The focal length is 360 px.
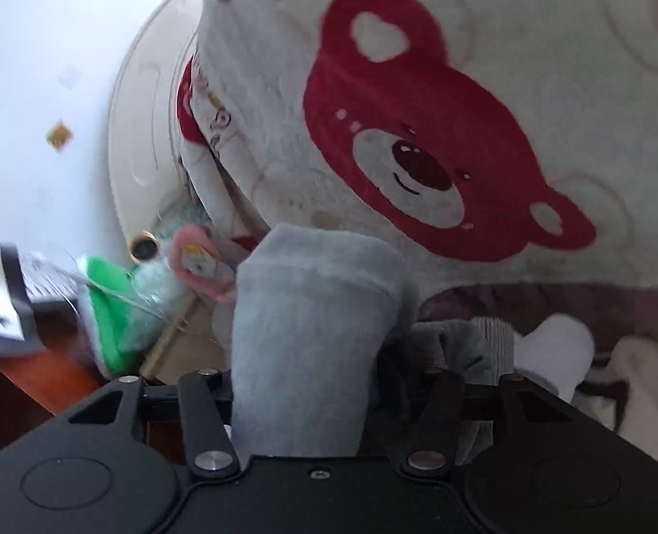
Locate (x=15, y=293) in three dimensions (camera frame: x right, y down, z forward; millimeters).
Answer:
(-355, 27, 297)

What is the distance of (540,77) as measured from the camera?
0.467 ft

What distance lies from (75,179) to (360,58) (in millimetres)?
932

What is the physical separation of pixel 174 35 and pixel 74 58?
335 millimetres

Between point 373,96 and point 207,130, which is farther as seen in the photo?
point 207,130

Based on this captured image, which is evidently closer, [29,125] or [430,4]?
[430,4]

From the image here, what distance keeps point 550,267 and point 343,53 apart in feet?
0.74

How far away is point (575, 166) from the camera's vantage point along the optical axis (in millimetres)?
168

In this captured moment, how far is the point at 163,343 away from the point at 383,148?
0.55 meters

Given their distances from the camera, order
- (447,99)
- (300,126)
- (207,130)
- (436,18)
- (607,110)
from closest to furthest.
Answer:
(607,110), (436,18), (447,99), (300,126), (207,130)

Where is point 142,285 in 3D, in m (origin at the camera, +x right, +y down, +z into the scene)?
(-0.362, 0.035, 0.641)

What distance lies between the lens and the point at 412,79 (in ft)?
0.65

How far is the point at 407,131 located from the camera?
239 mm

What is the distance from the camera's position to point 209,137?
46.1 cm

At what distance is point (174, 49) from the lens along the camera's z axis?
91.1 cm

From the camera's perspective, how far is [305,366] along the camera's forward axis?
0.316 feet

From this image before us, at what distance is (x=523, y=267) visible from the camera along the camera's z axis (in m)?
0.28

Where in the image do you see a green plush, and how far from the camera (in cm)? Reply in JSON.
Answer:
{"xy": [112, 317], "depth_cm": 58.6}
